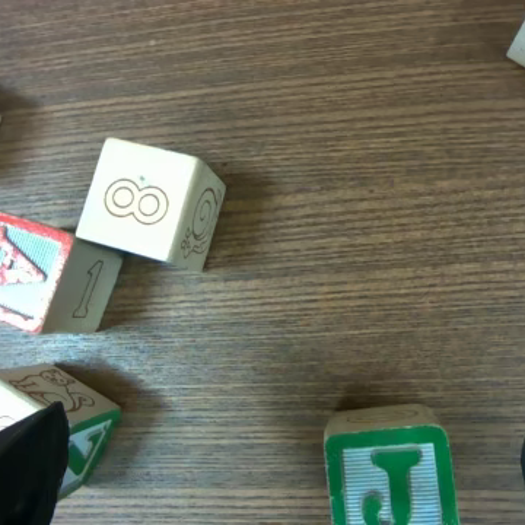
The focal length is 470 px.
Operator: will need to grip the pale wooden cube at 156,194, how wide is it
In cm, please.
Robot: It's about 3.9 cm across.
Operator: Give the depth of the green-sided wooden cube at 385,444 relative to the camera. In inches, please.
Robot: Roughly 4.5 in from the viewpoint.
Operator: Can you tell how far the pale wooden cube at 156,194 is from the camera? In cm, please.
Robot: Maybe 13.2 cm.
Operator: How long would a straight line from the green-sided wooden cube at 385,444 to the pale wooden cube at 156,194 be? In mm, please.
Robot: About 89 mm, straight-line.
